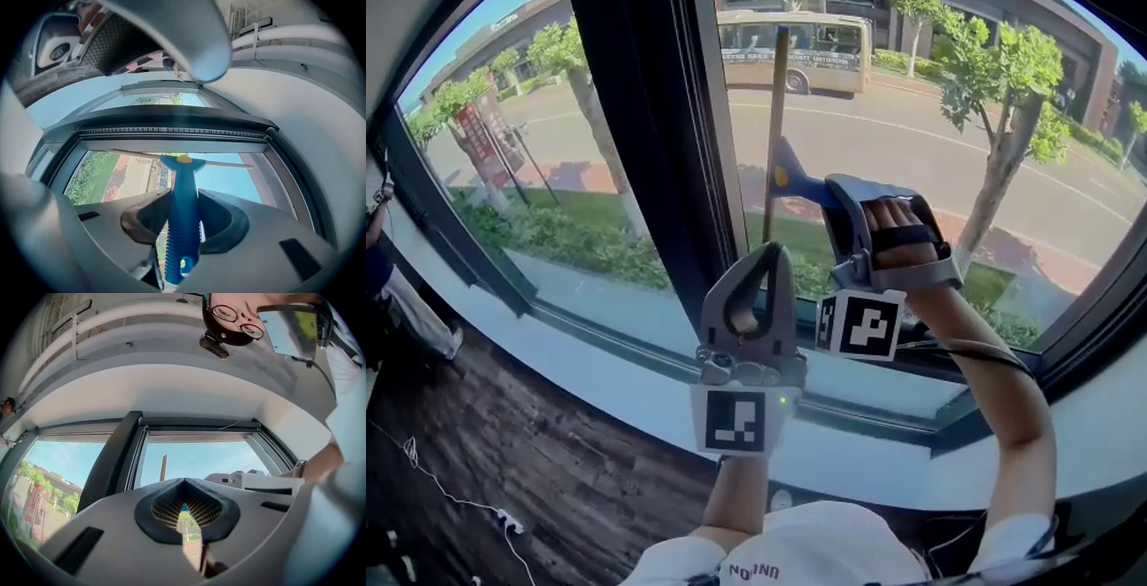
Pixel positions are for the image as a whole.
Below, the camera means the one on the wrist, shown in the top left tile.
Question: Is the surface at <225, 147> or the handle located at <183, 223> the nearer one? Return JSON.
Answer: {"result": "handle located at <183, 223>"}

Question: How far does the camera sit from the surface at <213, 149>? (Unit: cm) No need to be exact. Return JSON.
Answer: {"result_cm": 27}

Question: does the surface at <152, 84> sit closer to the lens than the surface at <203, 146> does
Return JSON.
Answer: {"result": false}

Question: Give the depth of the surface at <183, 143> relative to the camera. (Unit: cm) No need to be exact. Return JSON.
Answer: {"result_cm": 25}

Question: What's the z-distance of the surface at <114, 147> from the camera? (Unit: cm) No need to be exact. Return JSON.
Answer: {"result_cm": 24}

